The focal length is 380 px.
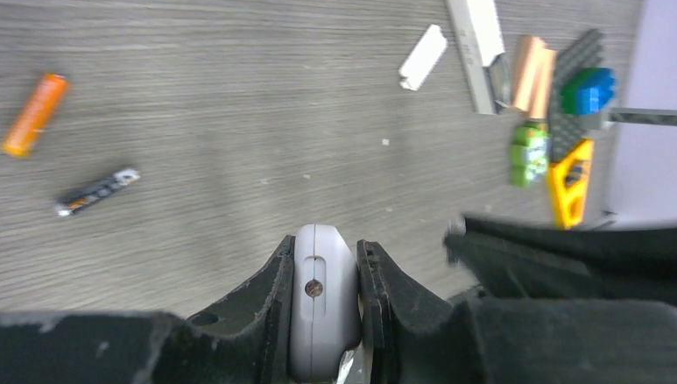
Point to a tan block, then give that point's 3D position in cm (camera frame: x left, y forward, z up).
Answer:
[532,71], at (-20.9, 40.5, 12.9)

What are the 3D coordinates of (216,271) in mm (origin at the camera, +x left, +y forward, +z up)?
(84, 261, -55)

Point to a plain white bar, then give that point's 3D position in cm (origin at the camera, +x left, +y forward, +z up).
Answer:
[478, 40], at (-12.3, 33.0, 13.2)

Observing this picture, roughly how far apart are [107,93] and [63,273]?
102 mm

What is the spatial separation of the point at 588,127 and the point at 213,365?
0.584 m

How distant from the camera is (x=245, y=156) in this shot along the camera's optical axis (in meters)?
0.256

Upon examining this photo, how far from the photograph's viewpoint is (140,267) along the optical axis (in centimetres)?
23.1

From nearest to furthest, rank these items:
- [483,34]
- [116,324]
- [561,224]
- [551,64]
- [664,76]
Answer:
[116,324]
[483,34]
[551,64]
[561,224]
[664,76]

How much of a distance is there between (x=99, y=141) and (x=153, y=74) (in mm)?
47

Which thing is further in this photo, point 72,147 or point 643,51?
point 643,51

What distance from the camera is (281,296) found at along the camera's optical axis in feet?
0.289

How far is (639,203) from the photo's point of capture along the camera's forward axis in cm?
64.9

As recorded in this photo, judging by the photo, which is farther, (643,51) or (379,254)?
(643,51)

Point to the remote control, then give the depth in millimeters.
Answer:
(323, 312), 104 millimeters

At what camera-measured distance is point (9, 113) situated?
0.597ft

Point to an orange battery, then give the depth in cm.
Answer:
(34, 115), 18.0 cm

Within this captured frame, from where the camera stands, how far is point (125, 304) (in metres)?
0.231

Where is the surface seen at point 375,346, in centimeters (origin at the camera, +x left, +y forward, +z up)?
(-0.8, 8.2, -3.4)

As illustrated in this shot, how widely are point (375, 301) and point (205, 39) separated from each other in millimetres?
201

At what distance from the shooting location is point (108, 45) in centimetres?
19.9

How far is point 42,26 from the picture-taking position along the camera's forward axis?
0.182 metres
